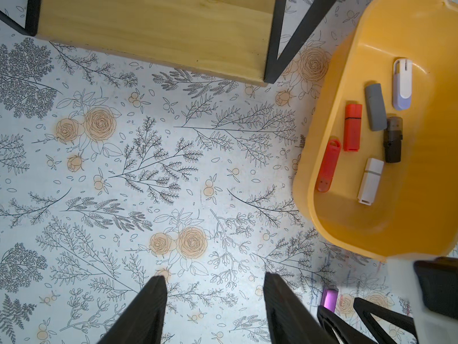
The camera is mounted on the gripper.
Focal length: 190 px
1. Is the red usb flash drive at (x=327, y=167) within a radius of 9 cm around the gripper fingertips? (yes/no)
No
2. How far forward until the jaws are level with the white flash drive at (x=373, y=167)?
15.8 cm
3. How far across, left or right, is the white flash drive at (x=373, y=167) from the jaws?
Right by 20.5 cm
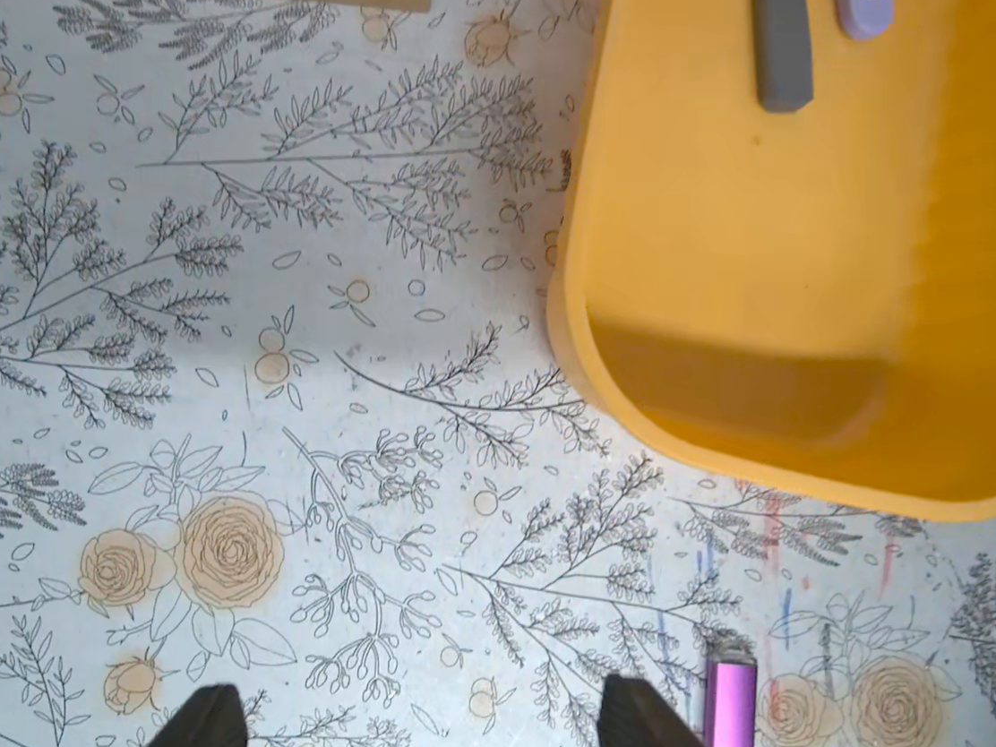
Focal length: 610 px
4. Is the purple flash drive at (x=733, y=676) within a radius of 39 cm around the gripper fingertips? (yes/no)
Yes
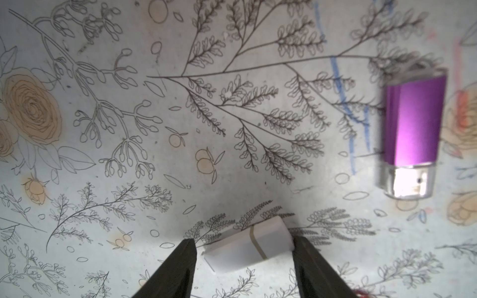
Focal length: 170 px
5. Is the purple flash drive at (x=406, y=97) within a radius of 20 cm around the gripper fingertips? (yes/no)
Yes
